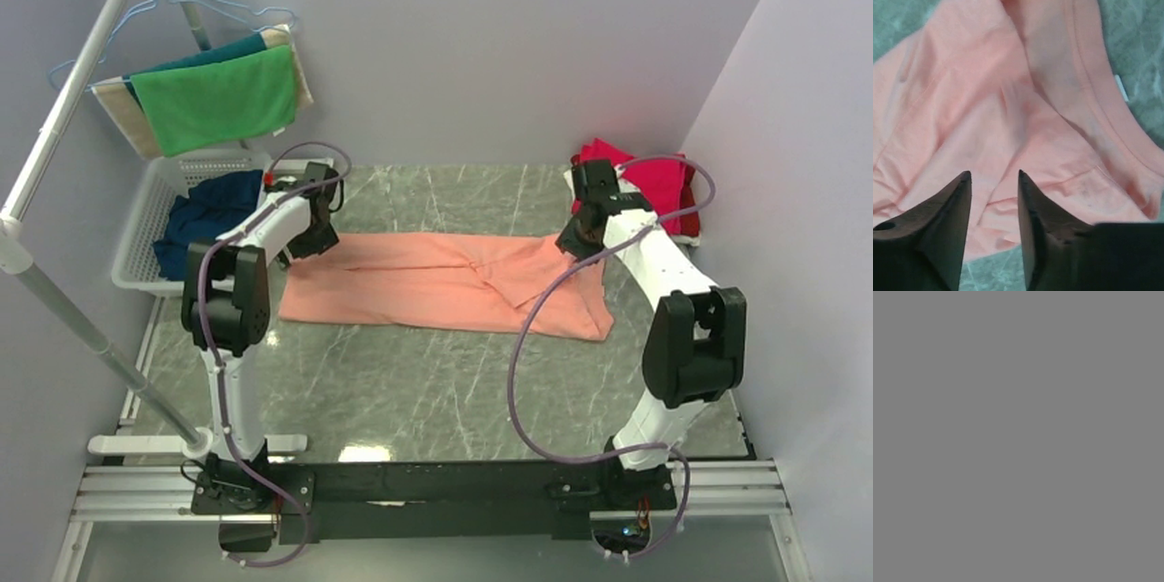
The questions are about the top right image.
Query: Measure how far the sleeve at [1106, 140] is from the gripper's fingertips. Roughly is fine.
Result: 5 in.
